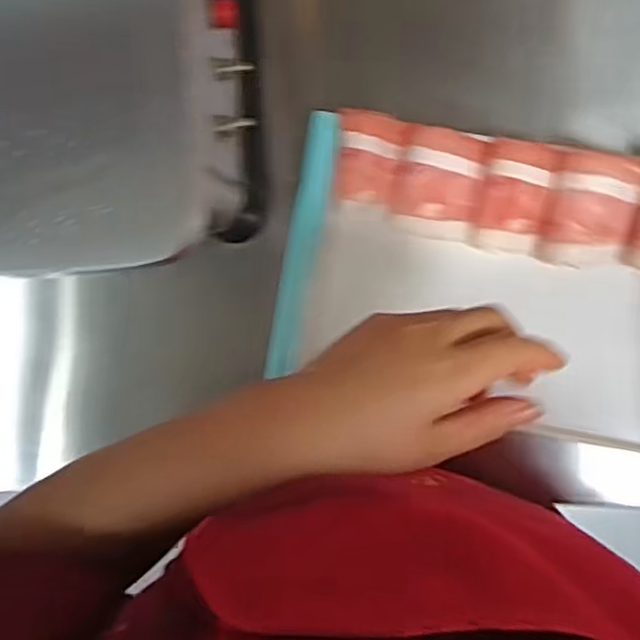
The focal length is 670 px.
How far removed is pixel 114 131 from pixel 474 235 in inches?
10.20

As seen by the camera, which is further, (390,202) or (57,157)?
(390,202)

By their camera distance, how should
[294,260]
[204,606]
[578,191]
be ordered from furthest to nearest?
[294,260] → [578,191] → [204,606]

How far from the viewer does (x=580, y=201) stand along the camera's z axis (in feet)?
1.41

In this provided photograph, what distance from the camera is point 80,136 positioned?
0.28 m

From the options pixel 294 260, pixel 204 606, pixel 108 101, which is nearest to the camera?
pixel 204 606

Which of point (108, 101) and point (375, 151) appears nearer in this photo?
point (108, 101)

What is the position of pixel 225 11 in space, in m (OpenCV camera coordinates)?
(-0.057, -0.184, 0.401)

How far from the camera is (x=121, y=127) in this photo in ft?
0.94

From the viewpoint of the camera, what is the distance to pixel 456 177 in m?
0.45

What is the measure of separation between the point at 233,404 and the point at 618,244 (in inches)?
11.02

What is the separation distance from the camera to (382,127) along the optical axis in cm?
46.9

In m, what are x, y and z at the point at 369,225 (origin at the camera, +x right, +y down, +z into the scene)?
(0.035, -0.067, 0.472)

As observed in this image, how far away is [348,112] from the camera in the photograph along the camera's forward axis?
474 mm

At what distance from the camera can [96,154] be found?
286mm

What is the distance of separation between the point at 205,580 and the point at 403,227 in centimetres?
28.4

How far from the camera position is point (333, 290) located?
48.2 centimetres

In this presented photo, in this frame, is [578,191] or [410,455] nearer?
[410,455]

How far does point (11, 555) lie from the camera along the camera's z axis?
0.32 m

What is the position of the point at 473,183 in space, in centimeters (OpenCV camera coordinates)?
(10.5, -9.3, 45.4)

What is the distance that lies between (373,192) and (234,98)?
11.3cm

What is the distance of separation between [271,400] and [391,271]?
0.605 feet

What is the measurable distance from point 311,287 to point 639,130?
0.987ft
